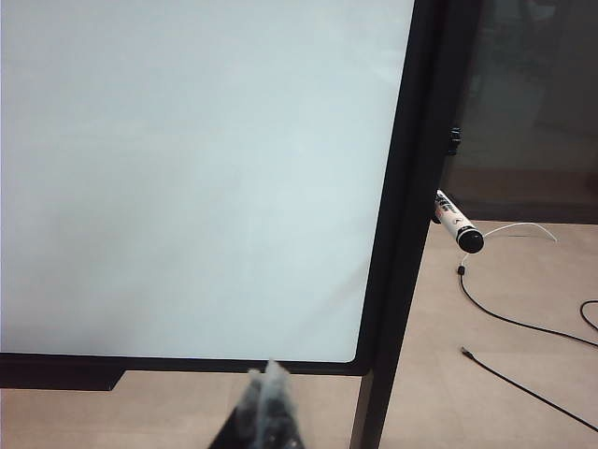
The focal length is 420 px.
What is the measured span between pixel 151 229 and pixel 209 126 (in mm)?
95

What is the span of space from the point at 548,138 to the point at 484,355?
116.1 cm

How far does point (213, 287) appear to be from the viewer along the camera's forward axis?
35.0cm

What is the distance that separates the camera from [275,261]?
13.37 inches

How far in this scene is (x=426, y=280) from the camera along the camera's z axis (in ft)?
5.452

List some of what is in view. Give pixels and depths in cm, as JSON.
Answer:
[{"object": "pen", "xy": [454, 224], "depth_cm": 27.6}, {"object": "whiteboard", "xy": [196, 179], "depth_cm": 30.6}]

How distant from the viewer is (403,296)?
34.2cm

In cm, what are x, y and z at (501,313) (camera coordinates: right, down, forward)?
(69.1, 31.8, 149.9)

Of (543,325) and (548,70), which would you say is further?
(548,70)

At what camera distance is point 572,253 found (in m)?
1.905

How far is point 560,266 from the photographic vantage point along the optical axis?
1.810 m

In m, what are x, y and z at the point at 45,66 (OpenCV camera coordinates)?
(-0.164, -0.099, 0.270)

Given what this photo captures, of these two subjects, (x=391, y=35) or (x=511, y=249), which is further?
(x=511, y=249)

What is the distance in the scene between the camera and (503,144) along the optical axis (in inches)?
77.22

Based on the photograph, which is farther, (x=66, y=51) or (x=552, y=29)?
(x=552, y=29)

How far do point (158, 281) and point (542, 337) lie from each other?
4.678 ft

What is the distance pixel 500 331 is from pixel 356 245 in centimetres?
128.8

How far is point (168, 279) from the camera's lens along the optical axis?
1.134 feet
